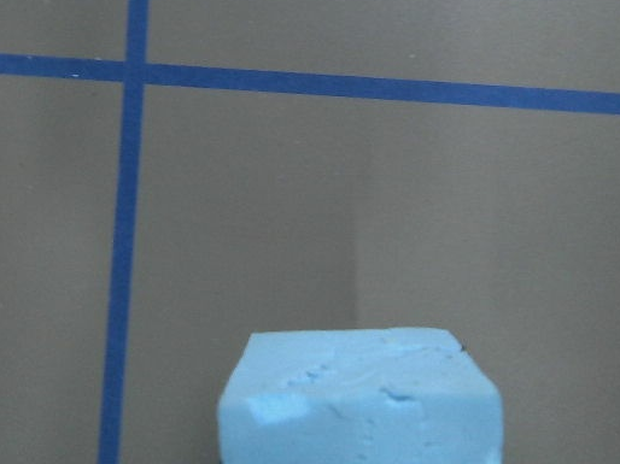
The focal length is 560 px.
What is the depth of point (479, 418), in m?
0.15
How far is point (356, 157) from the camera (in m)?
0.26
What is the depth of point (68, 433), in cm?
25.9
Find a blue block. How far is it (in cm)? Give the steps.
Position in the image: (362, 397)
Opposite edges: (221, 395), (499, 395)
Apparent size = 499 - 221 = 278 px
True size: about 7.8 cm
Distance from the camera = focal length * true size / apparent size = 560 * 7.8 / 278 = 15.7 cm
